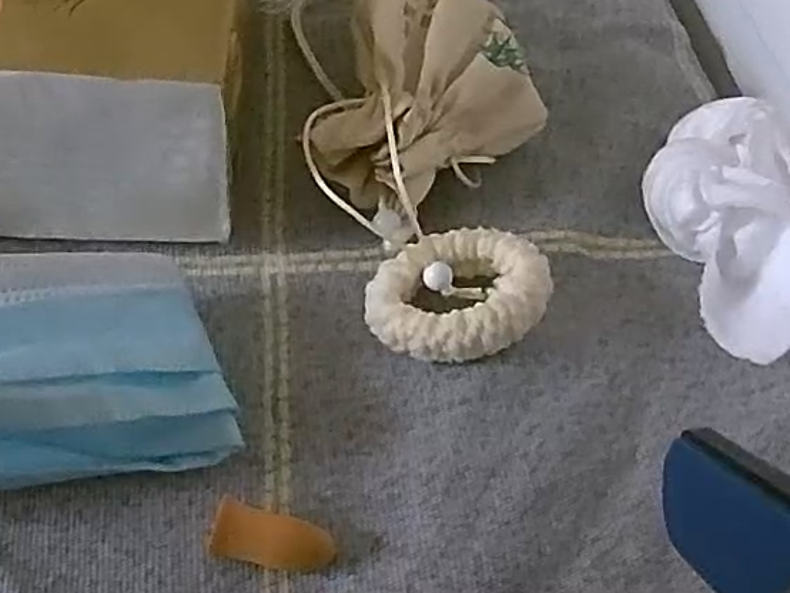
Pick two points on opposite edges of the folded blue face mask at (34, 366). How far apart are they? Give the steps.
Physical size: about 5.5 cm
Edge pixels: (25, 489), (44, 253)
Apparent size = sqrt((44 - 25)^2 + (489 - 253)^2) = 237 px
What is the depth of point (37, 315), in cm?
23.5
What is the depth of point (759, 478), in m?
0.108
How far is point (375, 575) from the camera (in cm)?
22.3
